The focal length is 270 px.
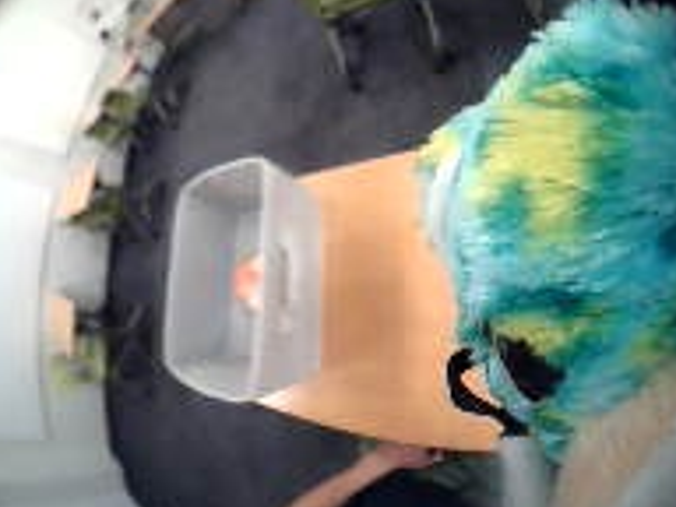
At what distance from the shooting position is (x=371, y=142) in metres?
1.106

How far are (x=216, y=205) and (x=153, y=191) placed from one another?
157.6cm

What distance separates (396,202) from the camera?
0.410 m

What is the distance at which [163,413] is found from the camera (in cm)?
138.0

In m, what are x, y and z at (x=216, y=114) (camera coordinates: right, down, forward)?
(-0.763, -0.907, 1.501)

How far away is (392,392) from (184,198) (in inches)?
17.92

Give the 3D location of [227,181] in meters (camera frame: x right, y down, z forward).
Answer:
(-0.172, -0.112, 0.395)

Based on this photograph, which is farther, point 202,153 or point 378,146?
point 202,153

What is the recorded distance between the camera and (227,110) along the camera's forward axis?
1.471 m

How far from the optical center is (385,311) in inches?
16.12

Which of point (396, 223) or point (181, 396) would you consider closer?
point (396, 223)

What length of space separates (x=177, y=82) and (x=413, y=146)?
6.910 feet

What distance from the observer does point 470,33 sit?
94.6 centimetres

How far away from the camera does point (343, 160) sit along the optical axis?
1146mm

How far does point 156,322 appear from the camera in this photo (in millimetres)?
1474

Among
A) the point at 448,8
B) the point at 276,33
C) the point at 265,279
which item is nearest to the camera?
the point at 265,279

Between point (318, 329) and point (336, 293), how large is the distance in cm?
6.2

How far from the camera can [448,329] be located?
37.5cm

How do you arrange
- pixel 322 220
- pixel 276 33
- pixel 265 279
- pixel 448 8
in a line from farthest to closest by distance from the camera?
pixel 276 33 → pixel 448 8 → pixel 322 220 → pixel 265 279

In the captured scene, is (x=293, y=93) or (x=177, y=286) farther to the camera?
(x=293, y=93)

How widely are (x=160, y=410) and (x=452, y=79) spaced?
236.7 cm

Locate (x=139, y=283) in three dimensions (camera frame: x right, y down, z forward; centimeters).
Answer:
(-134.9, 27.2, 158.8)

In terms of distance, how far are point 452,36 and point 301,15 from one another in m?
1.009
